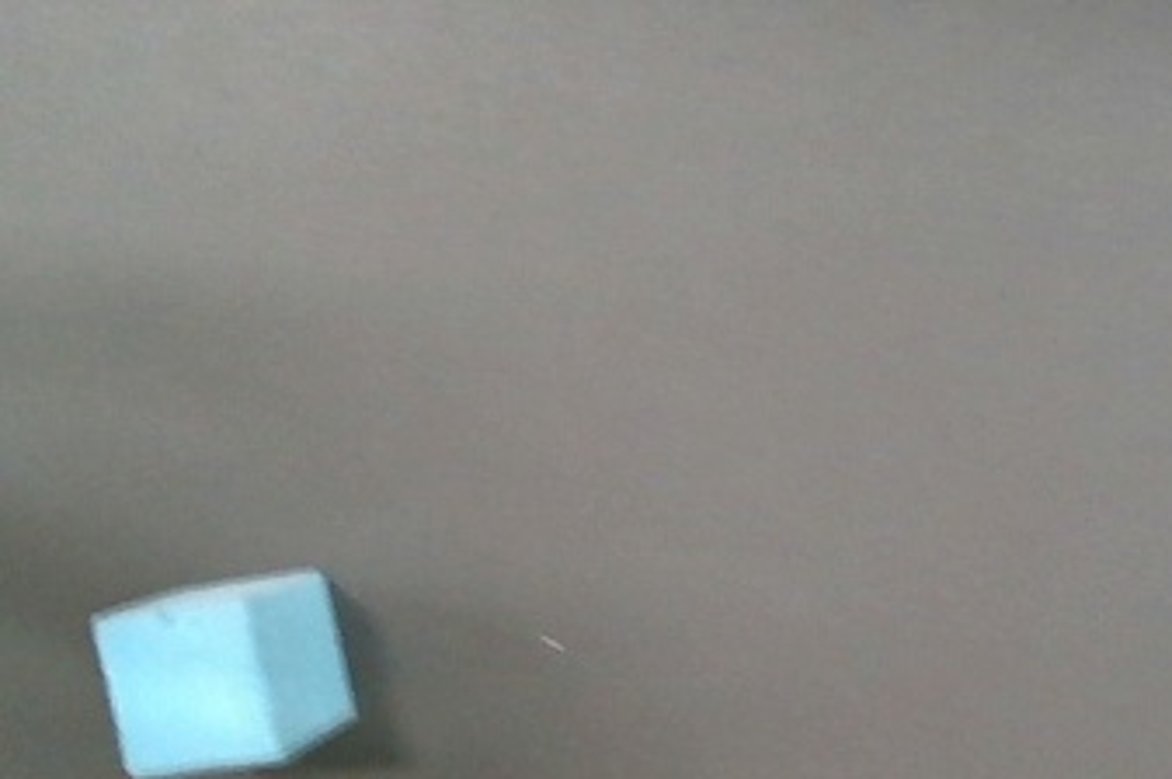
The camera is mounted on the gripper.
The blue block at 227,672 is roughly 3.3 in across.
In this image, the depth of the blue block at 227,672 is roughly 18.3 in.
